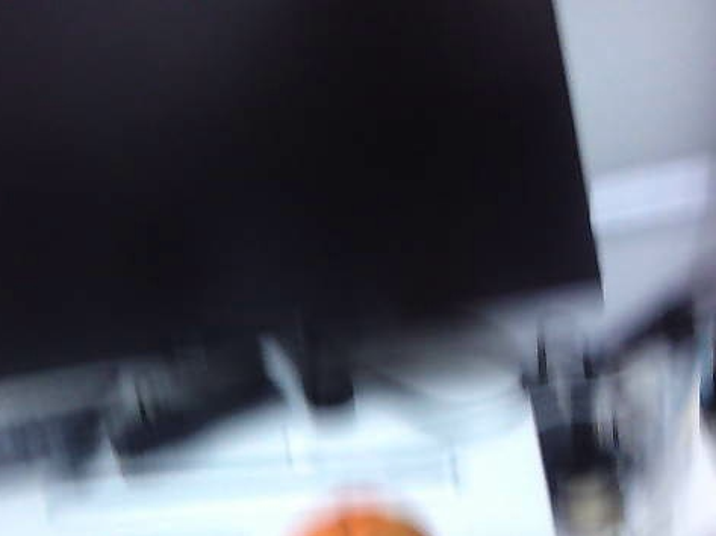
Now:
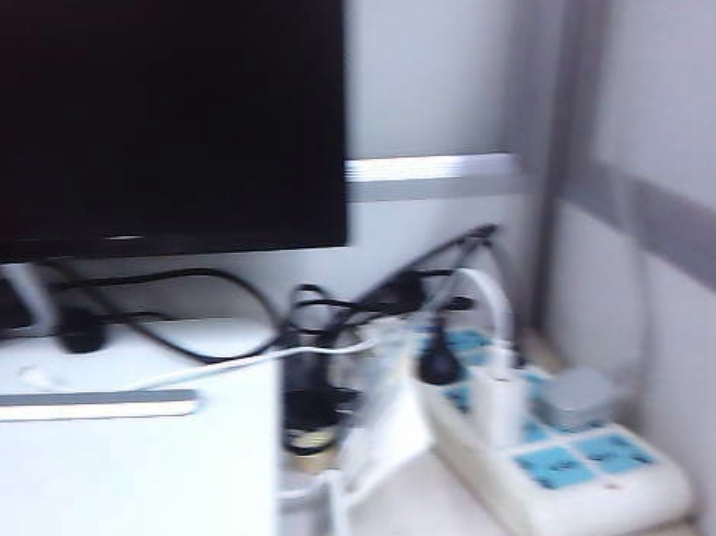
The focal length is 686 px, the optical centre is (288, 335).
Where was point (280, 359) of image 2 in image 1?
[536, 406]
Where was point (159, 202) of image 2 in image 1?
[393, 260]
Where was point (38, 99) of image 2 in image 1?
[273, 183]
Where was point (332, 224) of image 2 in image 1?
[581, 257]
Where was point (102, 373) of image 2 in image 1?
[352, 430]
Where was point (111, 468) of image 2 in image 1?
out of view
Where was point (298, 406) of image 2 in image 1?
[562, 453]
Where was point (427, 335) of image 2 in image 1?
[710, 362]
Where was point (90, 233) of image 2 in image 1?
[329, 300]
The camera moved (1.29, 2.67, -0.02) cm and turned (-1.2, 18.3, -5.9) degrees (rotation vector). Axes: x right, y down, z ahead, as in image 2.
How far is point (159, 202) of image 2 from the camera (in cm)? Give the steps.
In image 1: (393, 260)
Lens distortion: small
With the camera's turn undone = (393, 260) rotated by (1.2, -18.3, 5.9) degrees = (180, 245)
Disparity in y = 245 − 202 = 43 px
Pixels from centre = 245 − 335 = -90 px
Depth = (focal length × move down − pixels from centre × move ahead) ÷ disparity = (686 × 2.67 − (-90) × (-0.02)) ÷ 43 = (1831.62 − 1.8) ÷ 43 = 1829.82 ÷ 43 = 42.6 cm
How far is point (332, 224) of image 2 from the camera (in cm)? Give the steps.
In image 1: (581, 257)
Lens distortion: small
With the camera's turn undone = (581, 257) rotated by (1.2, -18.3, 5.9) degrees = (353, 266)
Disparity in y = 266 − 224 = 42 px
Pixels from centre = 266 − 335 = -69 px
Depth = (focal length × move down − pixels from centre × move ahead) ÷ disparity = (686 × 2.67 − (-69) × (-0.02)) ÷ 42 = (1831.62 − 1.38) ÷ 42 = 1830.24 ÷ 42 = 43.6 cm
